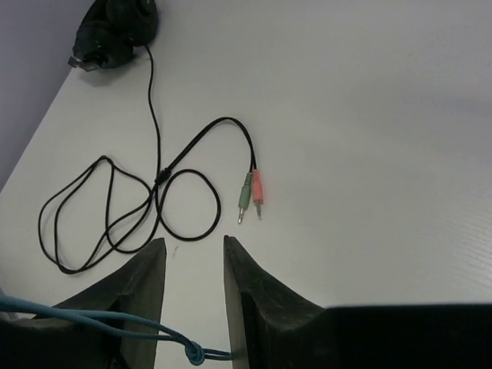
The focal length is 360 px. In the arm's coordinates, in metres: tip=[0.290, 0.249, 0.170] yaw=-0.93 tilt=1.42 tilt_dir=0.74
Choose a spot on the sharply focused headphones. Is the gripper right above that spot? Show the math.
Sharply focused headphones: pixel (119, 22)
Going straight down, the gripper lands at: (312, 309)
Gap right in the picture ≈ -0.170 m
Gap up in the picture ≈ 0.378 m
Picture right, in the arm's axes = (cos(yaw), sin(yaw)) = (cos(-0.93), sin(-0.93)) = (0.598, -0.802)
Picture up, in the arm's axes = (-sin(yaw), cos(yaw)) = (0.802, 0.598)
Move = gap right · picture right + gap up · picture up = -0.170 · (0.598, -0.802) + 0.378 · (0.802, 0.598) = (0.201, 0.362) m
Target = tip + move = (0.290, 0.249) + (0.201, 0.362) = (0.491, 0.611) m
Length of the move = √(0.201² + 0.362²) = 0.414 m
Lined up (within 0.02 m)? 0.414 ≥ 0.02, so no
